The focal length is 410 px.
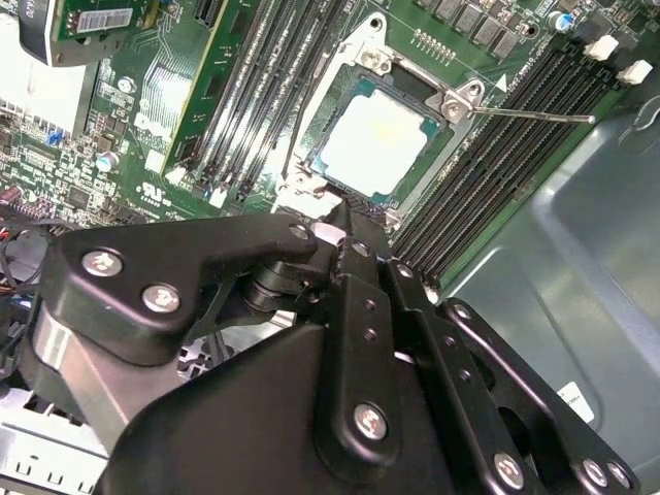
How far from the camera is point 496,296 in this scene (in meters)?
0.21

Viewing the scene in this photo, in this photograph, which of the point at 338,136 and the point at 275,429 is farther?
the point at 338,136

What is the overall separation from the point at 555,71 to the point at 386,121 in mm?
80

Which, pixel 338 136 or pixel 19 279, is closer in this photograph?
pixel 338 136

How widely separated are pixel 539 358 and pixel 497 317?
3.7 cm

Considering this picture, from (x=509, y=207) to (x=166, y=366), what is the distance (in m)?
0.21

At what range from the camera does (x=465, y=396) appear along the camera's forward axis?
0.256ft

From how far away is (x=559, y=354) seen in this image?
0.17 meters

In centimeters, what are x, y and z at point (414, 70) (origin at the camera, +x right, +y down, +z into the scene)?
(3.9, -8.0, 18.6)

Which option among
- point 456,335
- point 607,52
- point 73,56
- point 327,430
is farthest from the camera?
point 607,52

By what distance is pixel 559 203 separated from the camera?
20.8cm

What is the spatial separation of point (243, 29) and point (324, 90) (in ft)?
0.15

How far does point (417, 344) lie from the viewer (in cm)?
9.6

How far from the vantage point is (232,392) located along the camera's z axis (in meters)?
0.06

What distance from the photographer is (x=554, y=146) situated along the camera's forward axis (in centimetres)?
20.4

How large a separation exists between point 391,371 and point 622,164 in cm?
17.3

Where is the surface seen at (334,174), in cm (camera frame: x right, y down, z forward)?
(0.3, -3.7, 21.4)

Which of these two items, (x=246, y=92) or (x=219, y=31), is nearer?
(x=219, y=31)

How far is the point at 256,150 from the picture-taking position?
0.703 ft

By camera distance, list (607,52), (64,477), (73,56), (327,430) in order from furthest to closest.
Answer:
(64,477), (607,52), (73,56), (327,430)

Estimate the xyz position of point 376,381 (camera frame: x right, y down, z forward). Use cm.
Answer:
(0.9, 2.4, 7.1)

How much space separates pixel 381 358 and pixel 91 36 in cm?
15.3

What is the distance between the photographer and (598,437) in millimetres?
91
